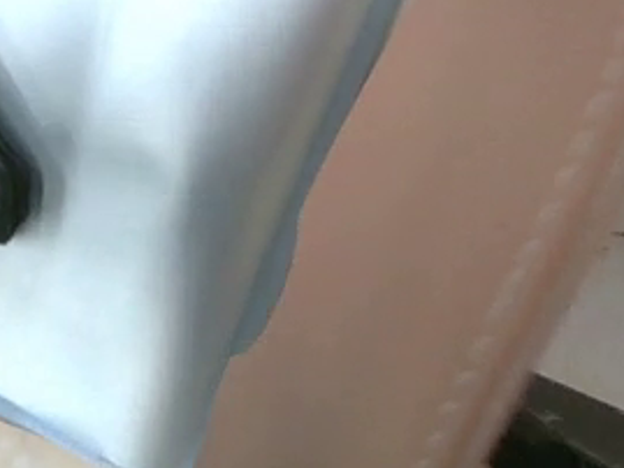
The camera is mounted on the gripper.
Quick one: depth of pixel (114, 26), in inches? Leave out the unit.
5.5
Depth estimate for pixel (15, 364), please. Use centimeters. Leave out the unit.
15.7
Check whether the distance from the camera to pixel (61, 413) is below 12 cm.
No.
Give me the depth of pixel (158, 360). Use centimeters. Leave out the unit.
15.0
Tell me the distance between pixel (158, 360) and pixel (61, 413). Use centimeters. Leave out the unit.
2.0
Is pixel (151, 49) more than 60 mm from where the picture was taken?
Yes.
